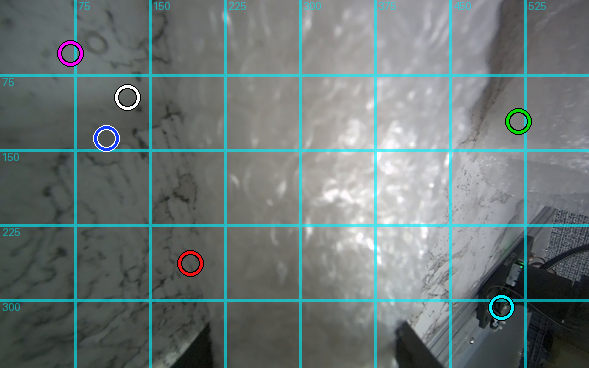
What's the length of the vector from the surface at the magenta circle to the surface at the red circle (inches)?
They're about 2.7 in apart.
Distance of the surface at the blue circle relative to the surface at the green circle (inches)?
It's about 10.4 in.
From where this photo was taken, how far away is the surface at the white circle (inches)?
Its depth is about 2.4 in.
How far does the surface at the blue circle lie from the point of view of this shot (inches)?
Around 2.4 in.
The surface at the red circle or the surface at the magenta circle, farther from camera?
I'd go with the surface at the red circle.
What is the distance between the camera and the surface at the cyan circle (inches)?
Its depth is about 12.4 in.
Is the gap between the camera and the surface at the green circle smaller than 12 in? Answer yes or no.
yes
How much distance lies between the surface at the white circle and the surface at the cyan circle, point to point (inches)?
Straight line: 19.2 in.
